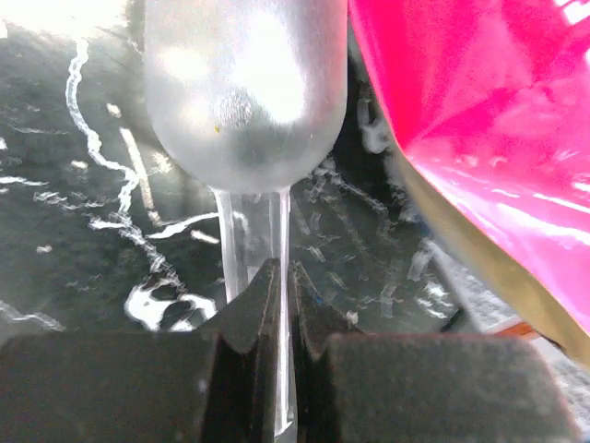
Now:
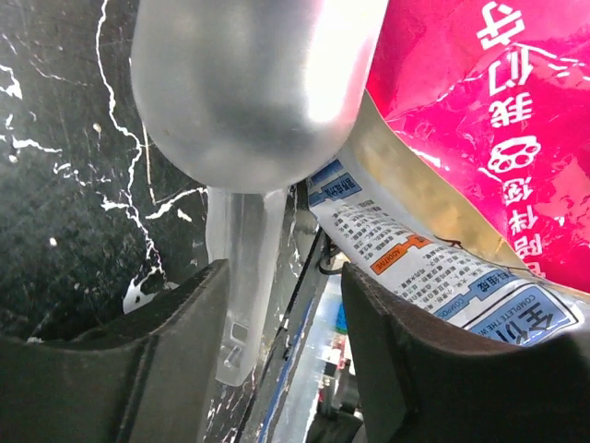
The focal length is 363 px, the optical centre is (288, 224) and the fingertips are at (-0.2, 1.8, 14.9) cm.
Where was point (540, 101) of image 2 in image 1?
out of view
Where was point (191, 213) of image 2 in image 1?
[216, 236]
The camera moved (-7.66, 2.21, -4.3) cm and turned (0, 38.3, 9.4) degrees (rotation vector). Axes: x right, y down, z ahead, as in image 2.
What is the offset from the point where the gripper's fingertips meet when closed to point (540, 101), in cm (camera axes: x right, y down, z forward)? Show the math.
In image 1: out of view, so can't triangulate
Depth by eye ≈ 14.5 cm
Right of the camera ≈ 10.3 cm
Down from the camera ≈ -5.0 cm
Offset = (right, down, depth) − fingertips = (10.3, -5.0, 14.5) − (-0.2, 1.8, 14.9) = (10.5, -6.8, -0.4) cm
Is that point where the fingertips would close? no
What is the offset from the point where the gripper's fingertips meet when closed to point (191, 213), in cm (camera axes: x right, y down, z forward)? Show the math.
In image 1: (216, 236)
Lens distortion: small
With the camera's turn undone = (216, 236) rotated by (0, -38.3, -9.4) degrees = (-130, 287)
Disparity in x = -130 − 191 = -321 px
Pixels from centre = -130 − 288 = -418 px
Depth = (focal length × move right − pixels from centre × move ahead) / disparity = (363 × (-7.66) − (-418) × (-4.3)) / (-321) = (-2780.58 − 1797.4) / (-321) = -4577.98 / (-321) = 14.3 cm
Right of the camera = (x − centre x) × depth / focal length = (191 − 288) × 14.3 / 363 = -3.8 cm
Down from the camera = (y − centre y) × depth / focal length = (213 − 224) × 14.3 / 363 = -0.4 cm
Offset = (right, down, depth) − fingertips = (-3.8, -0.4, 14.3) − (-0.2, 1.8, 14.9) = (-3.6, -2.2, -0.6) cm
Is that point where the fingertips would close? no
